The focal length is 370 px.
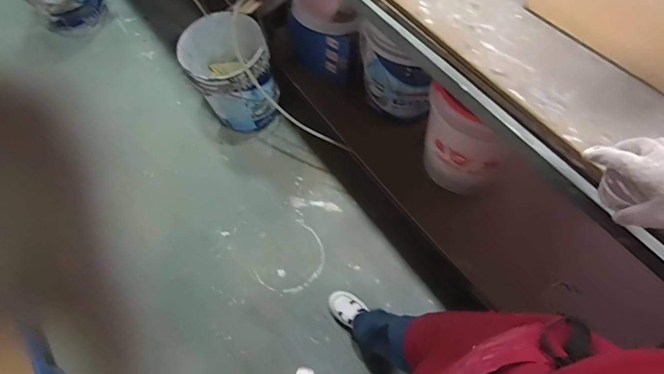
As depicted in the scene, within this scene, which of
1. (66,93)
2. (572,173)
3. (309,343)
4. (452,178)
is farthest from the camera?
(66,93)

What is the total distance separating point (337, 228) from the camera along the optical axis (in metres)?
1.355

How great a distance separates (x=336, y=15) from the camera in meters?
1.166

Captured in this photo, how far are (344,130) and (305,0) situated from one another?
1.450 ft

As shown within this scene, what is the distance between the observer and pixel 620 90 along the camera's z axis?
0.575 meters

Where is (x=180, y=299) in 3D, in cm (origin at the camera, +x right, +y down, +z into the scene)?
(-52.5, 38.9, 126.3)

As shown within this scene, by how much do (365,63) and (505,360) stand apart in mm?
892

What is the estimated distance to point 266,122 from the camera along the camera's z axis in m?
1.516

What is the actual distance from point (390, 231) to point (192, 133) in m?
0.926

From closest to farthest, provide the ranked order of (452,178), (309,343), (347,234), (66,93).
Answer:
1. (452,178)
2. (309,343)
3. (347,234)
4. (66,93)

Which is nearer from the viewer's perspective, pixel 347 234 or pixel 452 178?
pixel 452 178

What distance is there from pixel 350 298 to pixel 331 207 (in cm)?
34.7

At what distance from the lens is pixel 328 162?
1.410m

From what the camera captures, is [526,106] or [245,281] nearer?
[526,106]

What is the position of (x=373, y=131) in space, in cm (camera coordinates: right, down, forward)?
(14.0, -19.0, 126.7)

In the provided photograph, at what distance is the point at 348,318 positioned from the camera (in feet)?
3.802

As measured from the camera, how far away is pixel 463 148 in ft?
3.137

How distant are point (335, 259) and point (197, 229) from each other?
53.2 centimetres

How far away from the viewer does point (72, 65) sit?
66.63 inches

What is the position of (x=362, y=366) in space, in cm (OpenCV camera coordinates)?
(9.4, 56.5, 116.9)

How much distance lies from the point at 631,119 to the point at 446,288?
738 millimetres

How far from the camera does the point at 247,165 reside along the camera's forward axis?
4.826ft

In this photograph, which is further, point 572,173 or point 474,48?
point 474,48
